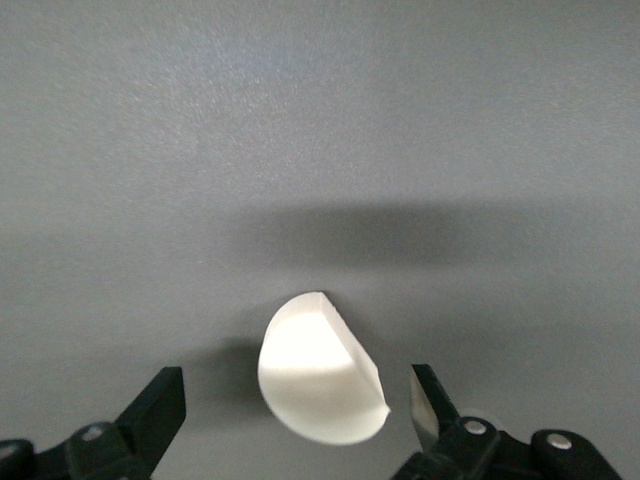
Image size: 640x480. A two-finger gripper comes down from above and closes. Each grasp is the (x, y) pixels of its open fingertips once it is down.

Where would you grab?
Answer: [[257, 399], [373, 326]]

